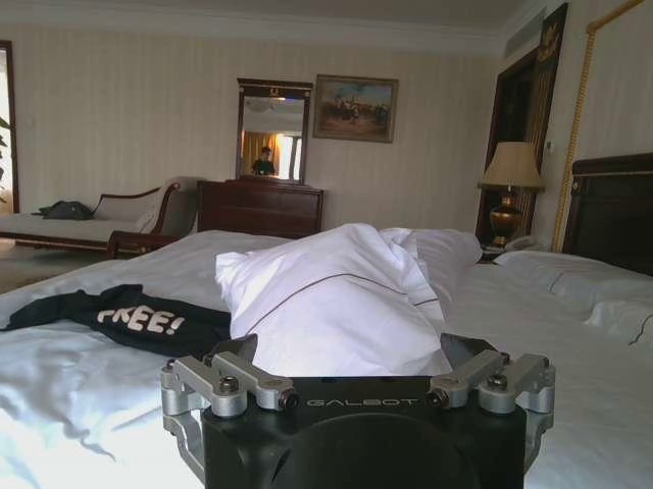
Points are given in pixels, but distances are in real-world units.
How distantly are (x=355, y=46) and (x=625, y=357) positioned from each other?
11.717 ft

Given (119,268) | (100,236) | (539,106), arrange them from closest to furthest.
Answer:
(119,268), (539,106), (100,236)

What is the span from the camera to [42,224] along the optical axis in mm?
3528

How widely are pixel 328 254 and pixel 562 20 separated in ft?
9.650

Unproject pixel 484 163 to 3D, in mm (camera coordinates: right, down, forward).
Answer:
(1512, -838, 3885)

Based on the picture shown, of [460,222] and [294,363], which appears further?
[460,222]

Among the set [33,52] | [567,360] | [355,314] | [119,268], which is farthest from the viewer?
[33,52]

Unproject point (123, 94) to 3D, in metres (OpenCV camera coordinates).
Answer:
(-2.027, -1.546, 3.955)

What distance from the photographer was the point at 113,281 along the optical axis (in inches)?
44.50

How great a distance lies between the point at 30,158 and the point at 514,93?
15.693ft

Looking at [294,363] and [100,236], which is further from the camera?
[100,236]

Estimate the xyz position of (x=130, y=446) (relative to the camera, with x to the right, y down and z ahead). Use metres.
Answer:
(-0.262, 0.261, 0.527)

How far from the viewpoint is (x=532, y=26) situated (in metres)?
3.094

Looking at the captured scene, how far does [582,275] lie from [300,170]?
9.373ft

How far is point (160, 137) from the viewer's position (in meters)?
4.008

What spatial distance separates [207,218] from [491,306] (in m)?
2.861

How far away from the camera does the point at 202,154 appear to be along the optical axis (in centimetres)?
401.6

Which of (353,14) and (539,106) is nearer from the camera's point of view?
(539,106)

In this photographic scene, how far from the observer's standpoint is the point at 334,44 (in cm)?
378.6

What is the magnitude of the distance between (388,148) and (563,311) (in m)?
2.807

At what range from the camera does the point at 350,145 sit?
393.2 cm

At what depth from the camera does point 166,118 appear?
13.050 ft

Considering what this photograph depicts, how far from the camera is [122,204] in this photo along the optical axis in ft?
13.169
